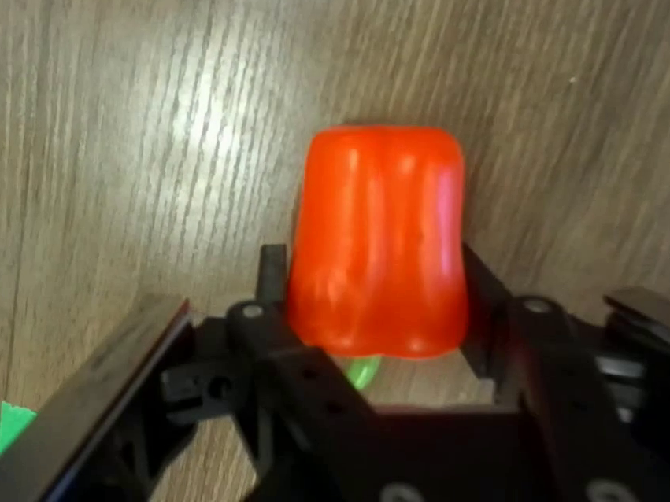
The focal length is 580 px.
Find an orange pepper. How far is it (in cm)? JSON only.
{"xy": [379, 227], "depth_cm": 14.1}
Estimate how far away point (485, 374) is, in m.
0.139
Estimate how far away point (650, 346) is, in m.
0.112
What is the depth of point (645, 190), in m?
0.168
